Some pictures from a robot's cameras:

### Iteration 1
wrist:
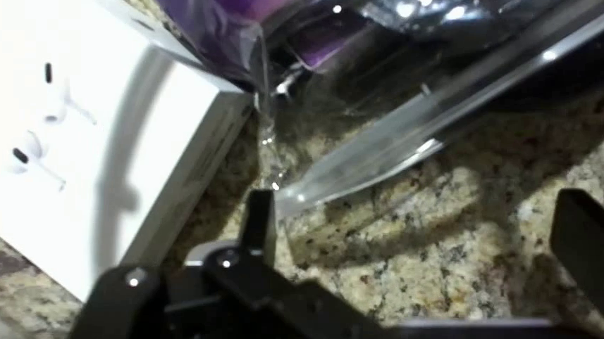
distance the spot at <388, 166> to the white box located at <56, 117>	12.4 centimetres
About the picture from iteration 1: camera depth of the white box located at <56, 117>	19.7 centimetres
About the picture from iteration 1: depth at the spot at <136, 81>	18.8 centimetres

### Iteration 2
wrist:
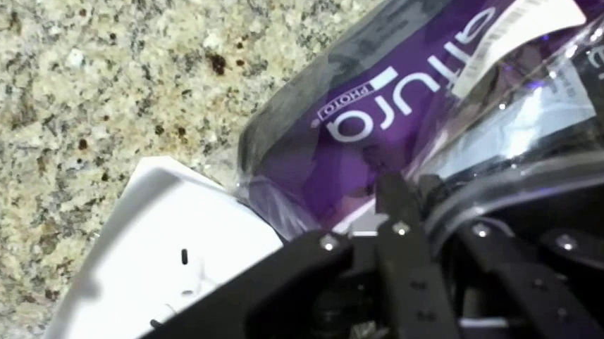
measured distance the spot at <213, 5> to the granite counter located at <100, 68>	7.1 centimetres
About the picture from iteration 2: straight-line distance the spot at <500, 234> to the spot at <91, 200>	23.0 centimetres
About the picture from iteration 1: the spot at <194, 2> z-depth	18.6 centimetres
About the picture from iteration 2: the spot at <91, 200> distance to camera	28.7 centimetres
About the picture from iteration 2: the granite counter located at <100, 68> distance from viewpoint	28.5 centimetres
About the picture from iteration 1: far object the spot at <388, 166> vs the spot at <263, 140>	the spot at <263, 140>
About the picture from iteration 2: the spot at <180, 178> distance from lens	24.2 centimetres
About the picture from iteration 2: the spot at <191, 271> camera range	24.2 centimetres
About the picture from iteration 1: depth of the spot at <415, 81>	17.5 centimetres
